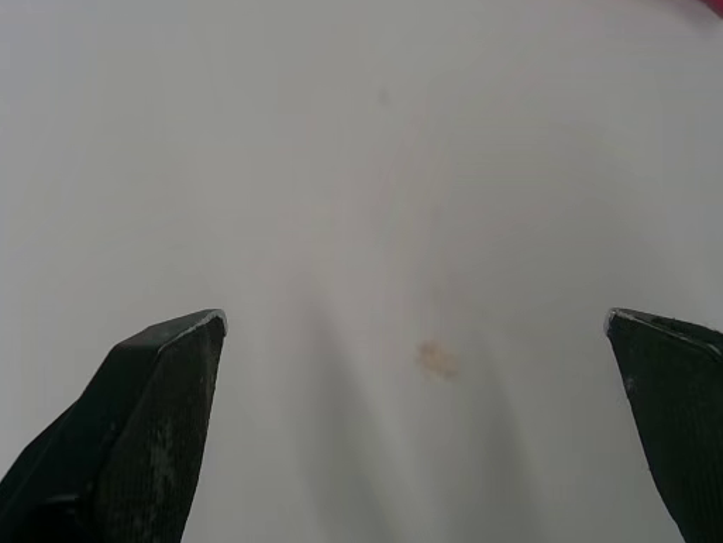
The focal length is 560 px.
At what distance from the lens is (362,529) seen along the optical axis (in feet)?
0.473

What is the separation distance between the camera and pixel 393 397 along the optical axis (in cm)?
15.2

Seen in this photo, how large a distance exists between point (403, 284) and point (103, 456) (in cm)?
10.8

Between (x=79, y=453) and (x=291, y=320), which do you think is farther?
(x=291, y=320)

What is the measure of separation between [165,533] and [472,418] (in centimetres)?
9.4

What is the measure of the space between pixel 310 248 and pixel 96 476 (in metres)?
0.113

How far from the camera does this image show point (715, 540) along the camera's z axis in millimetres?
70

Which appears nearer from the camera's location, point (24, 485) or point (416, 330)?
point (24, 485)

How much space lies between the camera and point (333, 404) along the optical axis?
15.4cm

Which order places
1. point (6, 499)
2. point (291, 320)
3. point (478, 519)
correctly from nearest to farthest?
point (6, 499) → point (478, 519) → point (291, 320)

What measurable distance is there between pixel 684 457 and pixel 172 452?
0.233ft

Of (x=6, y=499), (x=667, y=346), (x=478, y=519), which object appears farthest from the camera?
(x=478, y=519)

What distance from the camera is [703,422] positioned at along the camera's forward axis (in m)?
0.072

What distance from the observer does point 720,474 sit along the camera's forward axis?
0.226 ft

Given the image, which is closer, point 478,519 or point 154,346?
point 154,346

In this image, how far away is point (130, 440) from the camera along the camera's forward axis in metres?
0.062

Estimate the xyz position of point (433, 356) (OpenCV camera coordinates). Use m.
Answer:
(0.020, 0.023, 0.152)

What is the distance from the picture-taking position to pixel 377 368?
15.4cm

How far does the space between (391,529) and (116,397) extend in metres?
0.101

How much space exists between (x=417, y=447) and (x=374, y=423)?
13 millimetres

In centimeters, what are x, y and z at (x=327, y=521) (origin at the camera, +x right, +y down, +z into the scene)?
(-0.9, 6.6, 14.6)

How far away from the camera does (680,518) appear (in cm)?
7.8

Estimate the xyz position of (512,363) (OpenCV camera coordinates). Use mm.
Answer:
(40, 24, 146)
